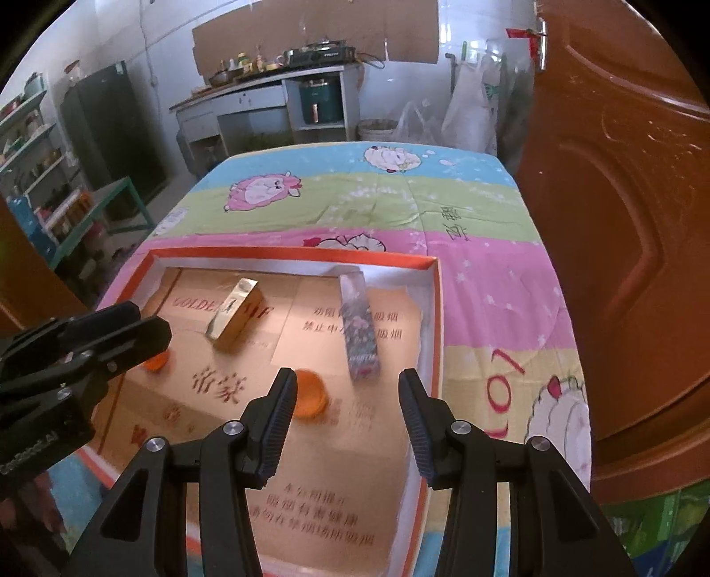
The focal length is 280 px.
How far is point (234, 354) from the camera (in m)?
0.19
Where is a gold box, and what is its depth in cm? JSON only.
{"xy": [233, 315], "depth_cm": 19.5}
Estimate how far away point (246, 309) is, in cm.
20.7
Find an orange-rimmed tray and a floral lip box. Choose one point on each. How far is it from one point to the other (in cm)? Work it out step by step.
Orange-rimmed tray: at (437, 311), depth ~ 17.1 cm
Floral lip box: at (360, 337), depth ~ 17.2 cm
Difference in the image plane ~ 5.2 cm
Depth difference = 17.2 - 17.1 = 0.1 cm
Distance = sqrt(difference in the image plane**2 + depth difference**2) = sqrt(5.2**2 + 0.1**2) = 5.2 cm
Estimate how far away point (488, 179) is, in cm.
33.1
